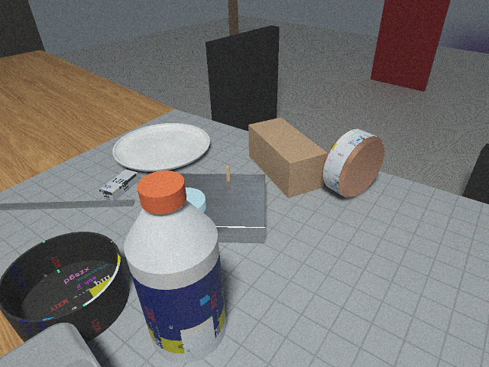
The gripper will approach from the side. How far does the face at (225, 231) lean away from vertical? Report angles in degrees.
1 deg.
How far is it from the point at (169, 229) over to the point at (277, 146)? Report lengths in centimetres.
27.2 cm.
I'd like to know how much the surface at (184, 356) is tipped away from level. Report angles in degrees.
90 deg.
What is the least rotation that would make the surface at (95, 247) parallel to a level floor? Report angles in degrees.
90 deg.
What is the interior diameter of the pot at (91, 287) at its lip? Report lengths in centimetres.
9.9 cm.
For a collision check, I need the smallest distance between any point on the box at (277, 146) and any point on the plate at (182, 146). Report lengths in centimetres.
6.6 cm.
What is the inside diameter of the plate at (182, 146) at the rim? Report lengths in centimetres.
15.1 cm.
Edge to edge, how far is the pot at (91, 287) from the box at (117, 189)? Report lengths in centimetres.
10.5 cm.
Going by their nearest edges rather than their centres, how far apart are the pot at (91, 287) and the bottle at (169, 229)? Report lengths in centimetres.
3.4 cm.
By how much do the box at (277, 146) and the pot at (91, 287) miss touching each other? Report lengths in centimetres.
21.9 cm.
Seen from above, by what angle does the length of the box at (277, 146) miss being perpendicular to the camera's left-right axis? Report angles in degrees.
23 deg.
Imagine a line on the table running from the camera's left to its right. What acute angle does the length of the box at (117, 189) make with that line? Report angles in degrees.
66 deg.
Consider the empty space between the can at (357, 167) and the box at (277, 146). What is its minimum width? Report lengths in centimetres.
0.8 cm.
